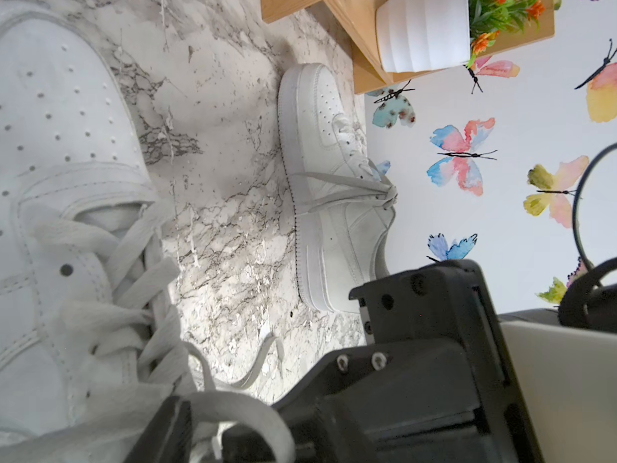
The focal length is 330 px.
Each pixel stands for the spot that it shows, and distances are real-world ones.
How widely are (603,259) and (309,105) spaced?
0.636m

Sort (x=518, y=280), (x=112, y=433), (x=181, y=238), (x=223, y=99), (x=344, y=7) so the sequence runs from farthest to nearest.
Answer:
(x=518, y=280) → (x=344, y=7) → (x=223, y=99) → (x=181, y=238) → (x=112, y=433)

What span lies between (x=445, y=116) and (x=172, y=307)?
791mm

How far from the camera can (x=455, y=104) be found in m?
0.775

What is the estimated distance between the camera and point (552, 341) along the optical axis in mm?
128

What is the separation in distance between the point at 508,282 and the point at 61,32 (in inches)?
32.21

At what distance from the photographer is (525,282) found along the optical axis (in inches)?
29.24

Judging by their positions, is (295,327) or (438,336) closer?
(438,336)

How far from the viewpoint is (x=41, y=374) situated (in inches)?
3.60

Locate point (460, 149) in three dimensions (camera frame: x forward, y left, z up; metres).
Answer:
(0.774, -0.311, 0.166)

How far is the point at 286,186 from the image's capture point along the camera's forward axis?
1.312ft

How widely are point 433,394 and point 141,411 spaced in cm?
9.0

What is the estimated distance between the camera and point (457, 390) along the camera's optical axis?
0.116 m

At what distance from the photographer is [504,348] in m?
0.131

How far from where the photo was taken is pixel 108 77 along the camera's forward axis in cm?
13.1

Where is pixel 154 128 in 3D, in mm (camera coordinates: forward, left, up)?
(216, 107, 67)
